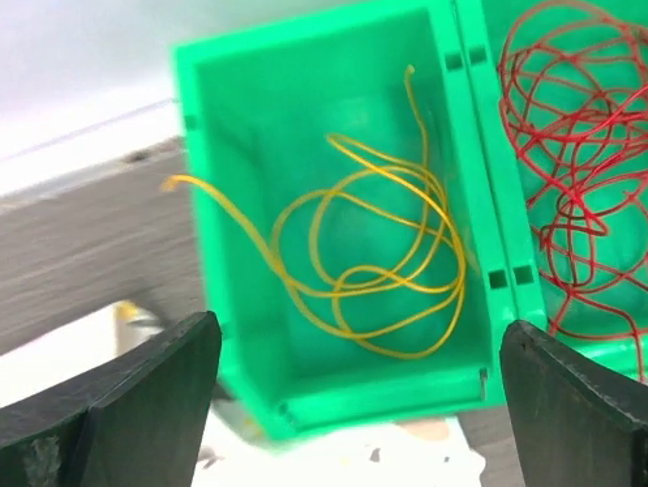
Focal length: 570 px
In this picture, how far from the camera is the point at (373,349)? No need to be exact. about 0.29m
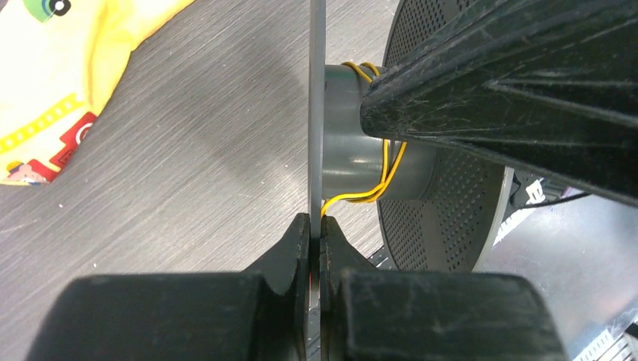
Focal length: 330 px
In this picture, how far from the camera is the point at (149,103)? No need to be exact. about 0.34m
